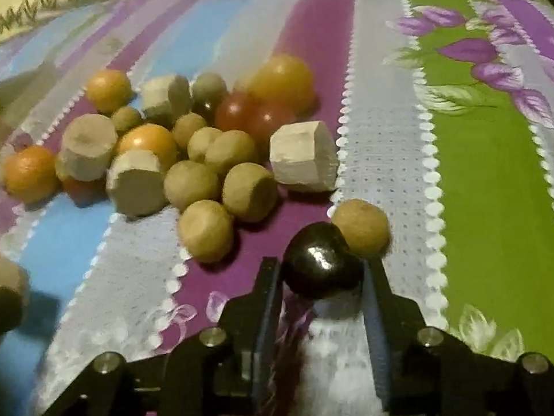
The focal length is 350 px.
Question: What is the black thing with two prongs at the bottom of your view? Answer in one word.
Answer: Gripper

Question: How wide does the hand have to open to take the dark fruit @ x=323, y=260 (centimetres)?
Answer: 2.5 cm

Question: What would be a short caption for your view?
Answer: Small round items on a striped cloth

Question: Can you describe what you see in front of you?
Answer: I see a cluster of small round fruit-like items in orange, red and tan, with several pale, chunky pieces with flat ends mixed in. They rest on a colourful striped cloth with purple, blue, white and green bands. A shiny black round item is nearest to me, with a tan ball right behind it.

